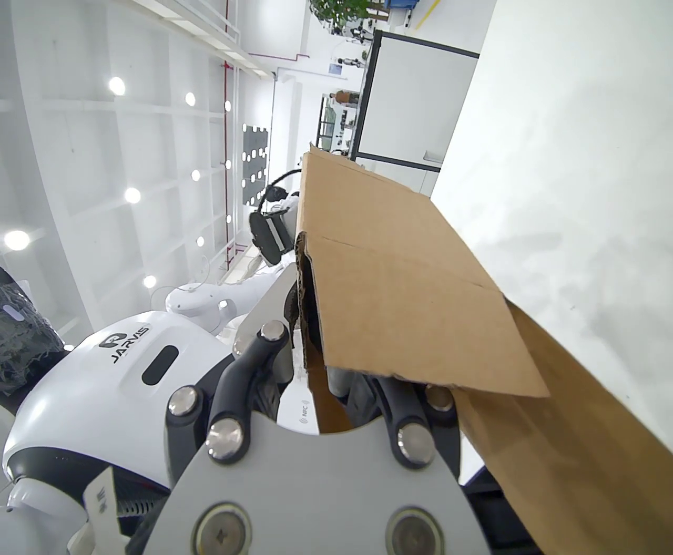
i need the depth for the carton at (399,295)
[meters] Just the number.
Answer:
0.10
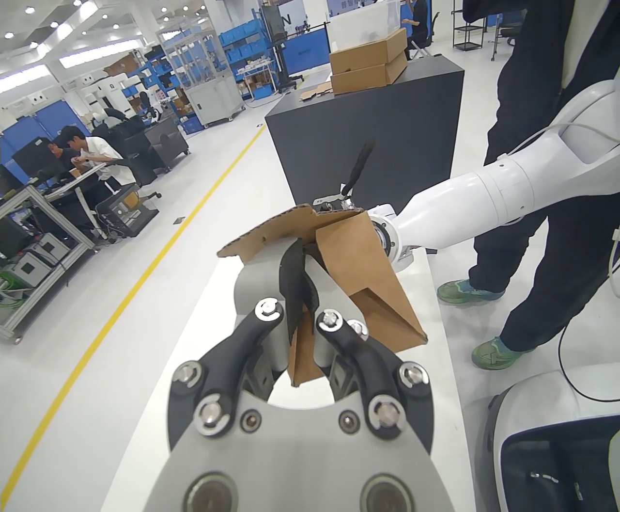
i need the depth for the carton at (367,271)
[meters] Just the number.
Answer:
0.12
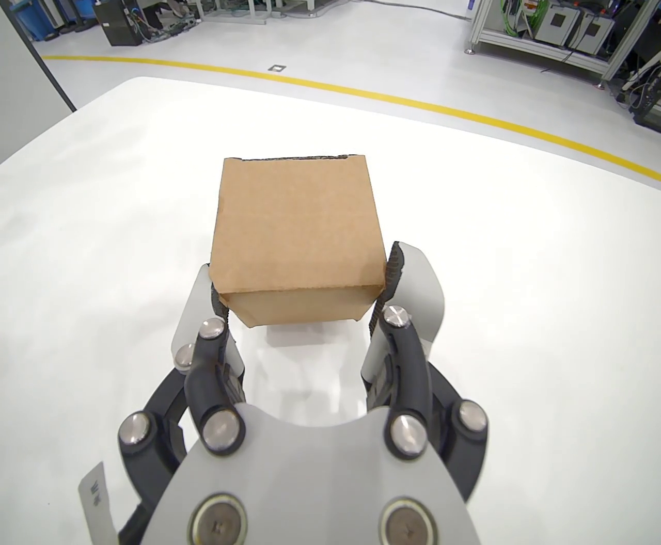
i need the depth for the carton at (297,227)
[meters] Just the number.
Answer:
0.12
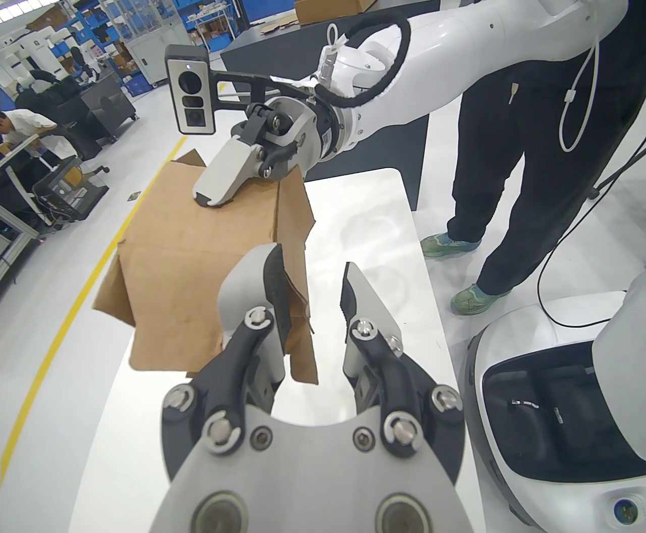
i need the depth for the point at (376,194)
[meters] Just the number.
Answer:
0.54
